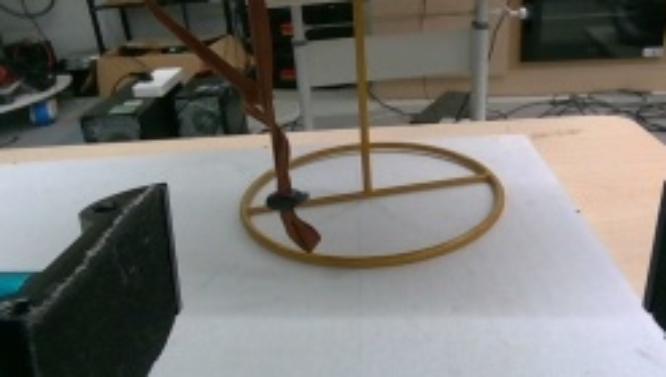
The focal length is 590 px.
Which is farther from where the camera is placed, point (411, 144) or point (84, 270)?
point (411, 144)

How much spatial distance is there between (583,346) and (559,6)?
239.8 centimetres

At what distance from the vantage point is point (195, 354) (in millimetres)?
244

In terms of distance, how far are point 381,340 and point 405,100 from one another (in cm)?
220.5

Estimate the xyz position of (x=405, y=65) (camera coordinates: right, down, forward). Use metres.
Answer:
(0.238, -0.398, 1.901)

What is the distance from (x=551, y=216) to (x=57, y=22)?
315.6 centimetres

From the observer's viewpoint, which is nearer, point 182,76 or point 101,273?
point 101,273

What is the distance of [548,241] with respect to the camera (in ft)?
0.982

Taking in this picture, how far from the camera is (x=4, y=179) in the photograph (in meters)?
0.448

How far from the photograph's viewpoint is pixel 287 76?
2556mm

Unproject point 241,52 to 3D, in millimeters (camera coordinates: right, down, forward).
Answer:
(-399, -596, 2581)

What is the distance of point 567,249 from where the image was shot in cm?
29.1

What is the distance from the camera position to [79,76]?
2931mm

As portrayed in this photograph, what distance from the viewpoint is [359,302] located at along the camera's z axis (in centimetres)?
26.7

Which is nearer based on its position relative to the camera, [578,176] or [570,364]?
[570,364]

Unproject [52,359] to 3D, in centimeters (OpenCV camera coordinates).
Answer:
(-3.2, 1.9, 6.7)

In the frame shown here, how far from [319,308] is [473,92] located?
1.730 meters

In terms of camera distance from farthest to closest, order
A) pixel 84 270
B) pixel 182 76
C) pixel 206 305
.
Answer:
pixel 182 76
pixel 206 305
pixel 84 270

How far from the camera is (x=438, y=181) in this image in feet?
1.223

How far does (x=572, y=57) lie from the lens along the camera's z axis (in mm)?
2405

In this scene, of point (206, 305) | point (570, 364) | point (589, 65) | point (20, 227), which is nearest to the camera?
point (570, 364)

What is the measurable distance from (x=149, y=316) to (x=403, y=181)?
301mm

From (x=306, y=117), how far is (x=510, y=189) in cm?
153.6
